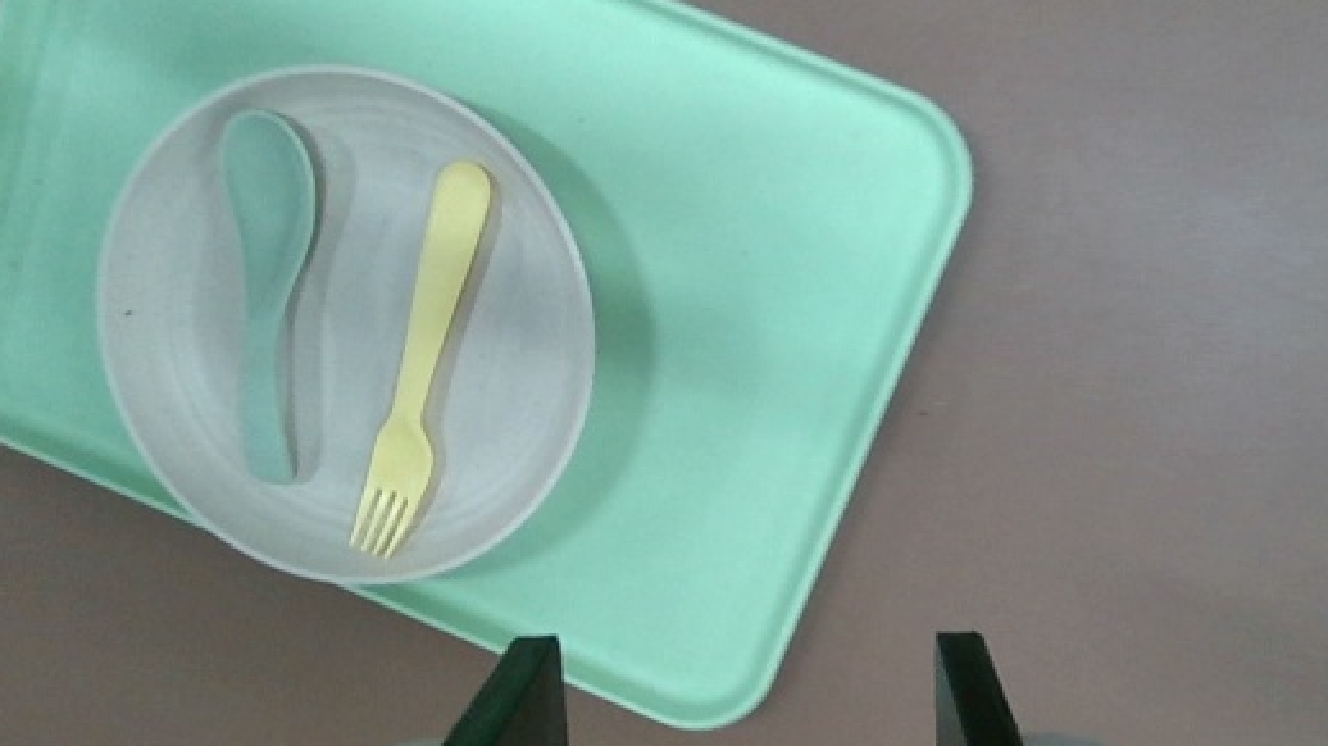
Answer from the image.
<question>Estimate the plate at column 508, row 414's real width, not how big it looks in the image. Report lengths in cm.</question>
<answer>The plate at column 508, row 414 measures 19.7 centimeters across.</answer>
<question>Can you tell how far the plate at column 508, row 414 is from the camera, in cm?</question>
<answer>The plate at column 508, row 414 has a depth from the camera of 39.8 centimeters.</answer>
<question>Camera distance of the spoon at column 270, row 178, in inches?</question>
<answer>The distance from the camera to the spoon at column 270, row 178 is 14.8 inches.</answer>
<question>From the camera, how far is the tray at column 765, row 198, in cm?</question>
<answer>The tray at column 765, row 198 has a depth from the camera of 37.7 centimeters.</answer>
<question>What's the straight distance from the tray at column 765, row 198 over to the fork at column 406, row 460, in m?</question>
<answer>A string stretched from the tray at column 765, row 198 to the fork at column 406, row 460 would measure 0.180 meters.</answer>
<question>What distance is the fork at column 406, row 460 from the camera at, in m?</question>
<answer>In camera coordinates, the fork at column 406, row 460 has a depth of 0.399 meters.</answer>
